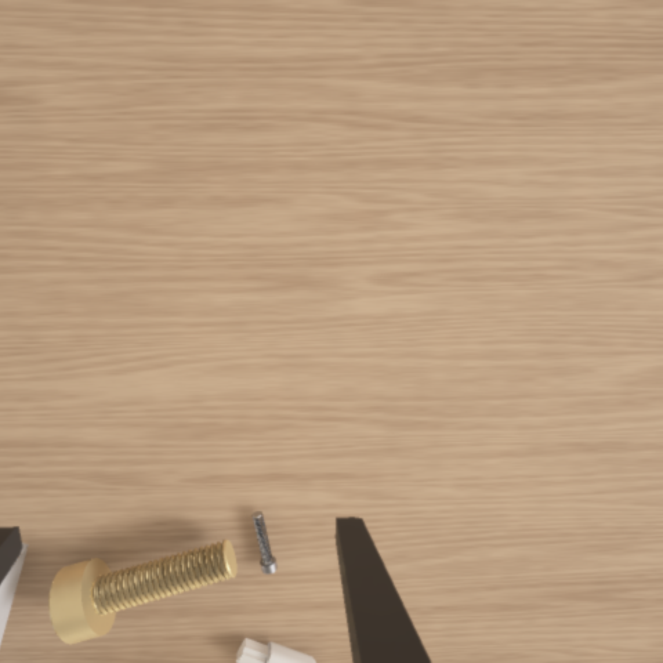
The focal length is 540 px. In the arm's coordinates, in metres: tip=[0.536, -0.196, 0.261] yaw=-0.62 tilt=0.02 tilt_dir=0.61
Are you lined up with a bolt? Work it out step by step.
Bolt: pixel (264, 544)
Where the gripper would land: (235, 334)
Gap right in the picture ≈ 0.011 m
Gap up in the picture ≈ -0.117 m
Picture right, in the arm's axes = (cos(yaw), sin(yaw)) = (cos(-0.62), sin(-0.62)) = (0.814, -0.581)
Picture up, in the arm's axes = (-sin(yaw), cos(yaw)) = (0.581, 0.814)
Move = gap right × picture right + gap up × picture up = 0.011 × (0.814, -0.581) + (-0.117) × (0.581, 0.814) = (-0.059, -0.102) m
Goal = tip + move = (0.536, -0.196) + (-0.059, -0.102) = (0.477, -0.298) m
Distance to move = √((-0.059)² + (-0.102)²) = 0.118 m
Lined up (within 0.02 m)? 0.118 ≥ 0.02, so no
